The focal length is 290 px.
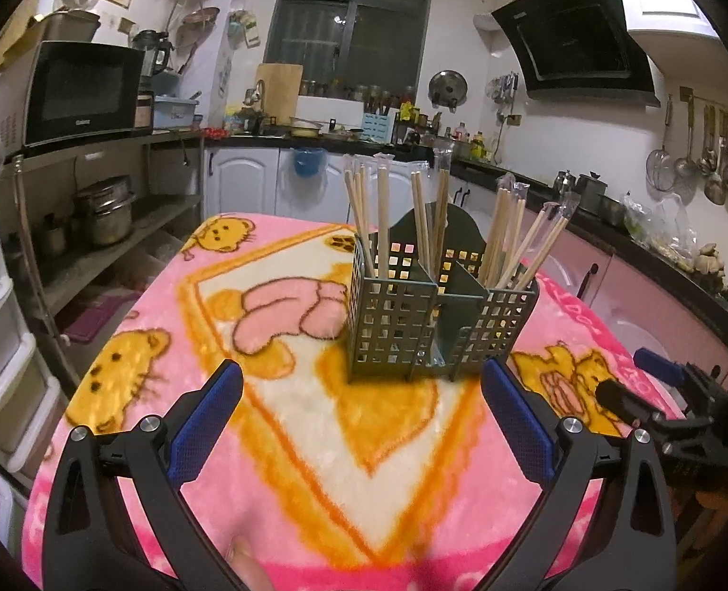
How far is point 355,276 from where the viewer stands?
0.856ft

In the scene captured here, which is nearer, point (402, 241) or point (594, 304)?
point (402, 241)

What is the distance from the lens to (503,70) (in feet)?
4.809

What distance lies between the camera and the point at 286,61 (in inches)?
62.81

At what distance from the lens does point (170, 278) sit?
367mm

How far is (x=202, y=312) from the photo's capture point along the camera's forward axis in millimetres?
319

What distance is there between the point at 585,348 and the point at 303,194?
1.466 metres

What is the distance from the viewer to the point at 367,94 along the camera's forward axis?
5.664 feet

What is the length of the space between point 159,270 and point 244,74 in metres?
1.519

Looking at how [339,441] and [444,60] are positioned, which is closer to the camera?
[339,441]

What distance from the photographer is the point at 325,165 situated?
4.605ft

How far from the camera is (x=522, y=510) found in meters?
0.160

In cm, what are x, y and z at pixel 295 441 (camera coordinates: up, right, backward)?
(-11.5, -5.3, -20.5)

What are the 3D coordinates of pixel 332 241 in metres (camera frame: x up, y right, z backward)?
(0.107, -0.063, -0.575)

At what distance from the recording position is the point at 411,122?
1.750 metres

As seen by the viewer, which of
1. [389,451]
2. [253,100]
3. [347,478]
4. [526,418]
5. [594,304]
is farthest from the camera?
[253,100]

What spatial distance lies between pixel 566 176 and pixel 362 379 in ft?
4.076

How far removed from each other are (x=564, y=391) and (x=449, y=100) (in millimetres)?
2161

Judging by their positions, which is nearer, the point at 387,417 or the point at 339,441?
the point at 339,441

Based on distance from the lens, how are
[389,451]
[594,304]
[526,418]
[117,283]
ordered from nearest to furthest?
[526,418]
[389,451]
[594,304]
[117,283]

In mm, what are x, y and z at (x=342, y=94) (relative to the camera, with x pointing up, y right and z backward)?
(1424, -145, -1719)

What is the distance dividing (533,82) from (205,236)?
1756 millimetres

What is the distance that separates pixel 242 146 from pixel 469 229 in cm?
144.4
